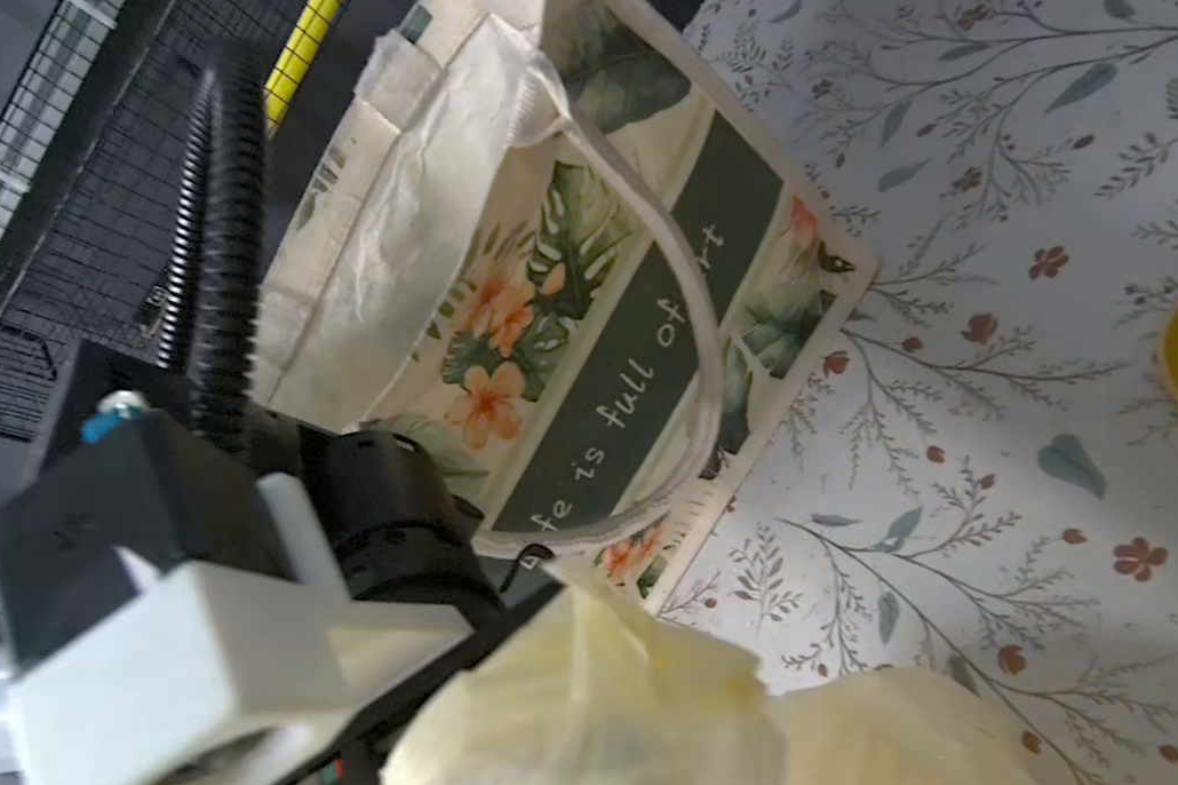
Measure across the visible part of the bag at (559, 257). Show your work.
Physical span ≈ 29.8 cm
Endpoints: (344, 116), (787, 407)
Span in the image = √((787 − 344)² + (407 − 116)²) = 530 px
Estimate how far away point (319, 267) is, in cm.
43.9
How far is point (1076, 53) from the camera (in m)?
0.400
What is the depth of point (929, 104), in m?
0.455
